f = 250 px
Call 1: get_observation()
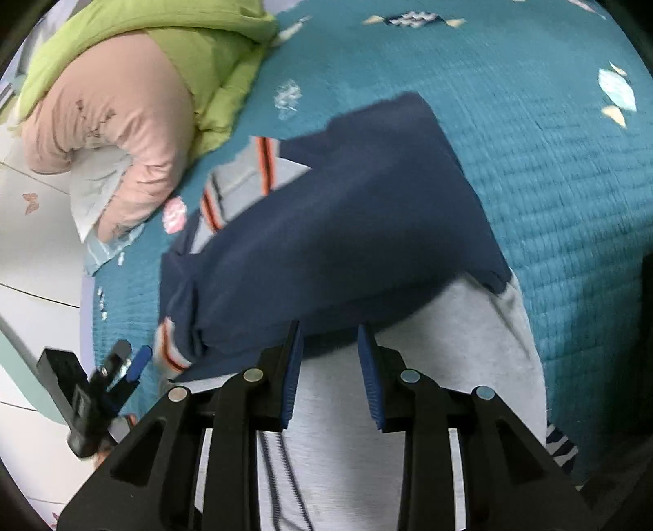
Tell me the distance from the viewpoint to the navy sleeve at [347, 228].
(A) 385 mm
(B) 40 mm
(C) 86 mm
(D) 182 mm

D

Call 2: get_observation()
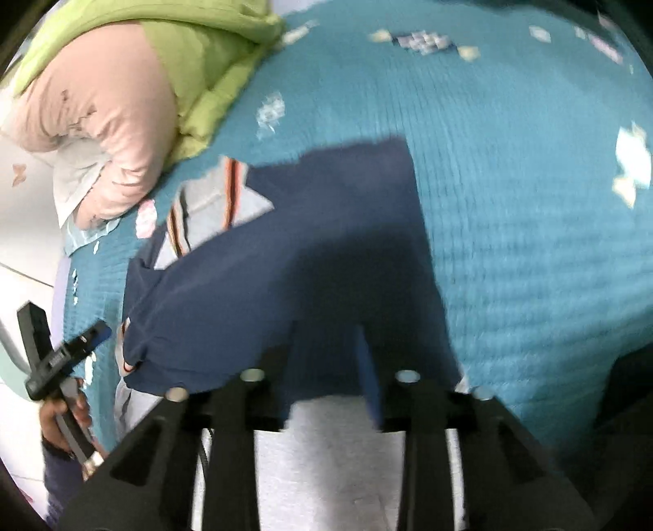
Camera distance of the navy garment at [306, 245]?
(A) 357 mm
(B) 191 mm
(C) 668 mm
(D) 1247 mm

B

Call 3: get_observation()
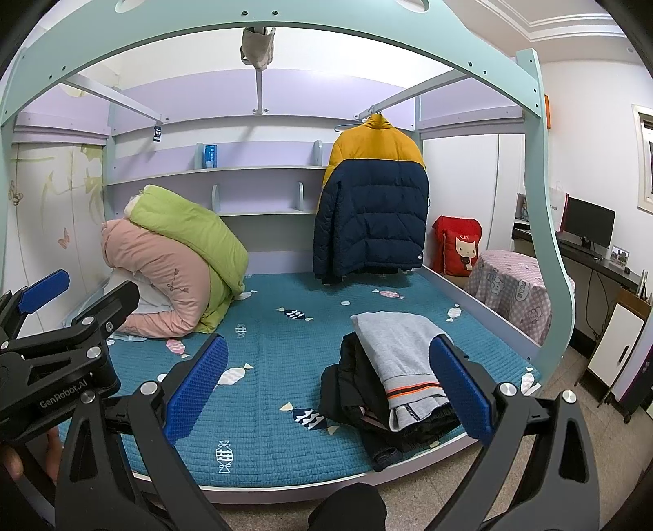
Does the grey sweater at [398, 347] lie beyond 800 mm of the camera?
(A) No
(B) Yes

A

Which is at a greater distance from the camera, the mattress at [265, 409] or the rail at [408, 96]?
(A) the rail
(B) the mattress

A

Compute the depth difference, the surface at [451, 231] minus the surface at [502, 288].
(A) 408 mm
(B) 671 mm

B

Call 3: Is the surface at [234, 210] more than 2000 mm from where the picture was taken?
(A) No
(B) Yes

A

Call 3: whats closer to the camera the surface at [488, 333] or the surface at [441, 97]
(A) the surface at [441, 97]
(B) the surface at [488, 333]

B

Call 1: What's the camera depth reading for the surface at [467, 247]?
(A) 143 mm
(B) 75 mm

A

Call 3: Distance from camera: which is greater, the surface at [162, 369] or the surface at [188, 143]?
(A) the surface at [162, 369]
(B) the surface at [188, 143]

B

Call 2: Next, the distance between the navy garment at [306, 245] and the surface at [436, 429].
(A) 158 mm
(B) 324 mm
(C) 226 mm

A

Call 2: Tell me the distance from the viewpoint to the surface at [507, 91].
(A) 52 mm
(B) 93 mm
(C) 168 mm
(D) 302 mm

C

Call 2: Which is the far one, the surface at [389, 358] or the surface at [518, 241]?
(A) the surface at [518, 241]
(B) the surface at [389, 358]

A

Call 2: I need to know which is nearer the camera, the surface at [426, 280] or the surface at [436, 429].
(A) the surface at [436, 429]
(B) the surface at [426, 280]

A

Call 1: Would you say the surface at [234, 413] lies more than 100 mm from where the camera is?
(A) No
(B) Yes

A

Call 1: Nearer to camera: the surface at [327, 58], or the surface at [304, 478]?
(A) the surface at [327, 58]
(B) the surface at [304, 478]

B

